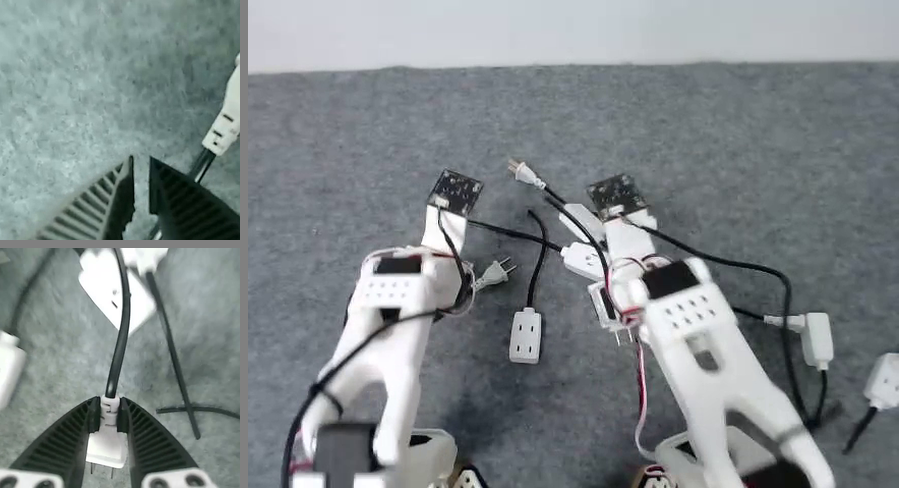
pixel <101, 137> z distance from camera	158 mm
pixel <56, 22> z distance from camera	160 mm
pixel <10, 142> z distance from camera	168 mm
pixel <51, 72> z distance from camera	162 mm
